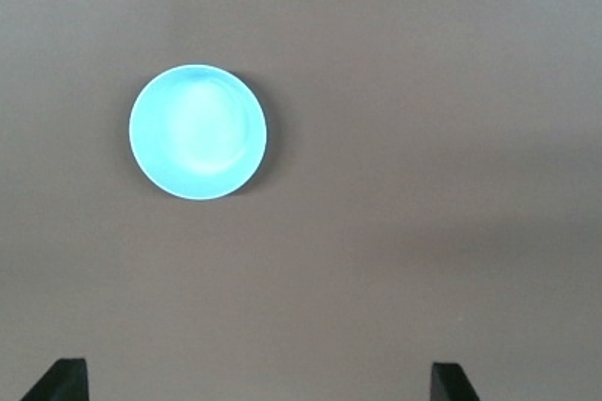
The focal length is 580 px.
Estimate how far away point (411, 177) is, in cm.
57.2
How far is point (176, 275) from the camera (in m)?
0.587
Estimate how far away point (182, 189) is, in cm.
53.9
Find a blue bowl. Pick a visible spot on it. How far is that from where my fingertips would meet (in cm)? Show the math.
Where the fingertips would meet: at (264, 376), depth ≈ 16.4 cm
Blue bowl: at (197, 122), depth ≈ 55.2 cm
Forward = object depth − fingertip depth = 55.2 − 16.4 = 38.8 cm
Right of the fingertips ≈ -8.9 cm
Down from the fingertips ≈ -9.8 cm
Straight-line distance = √(forward² + right² + down²) = √(38.8² + (-8.9)² + (-9.8)²) = 41.0 cm
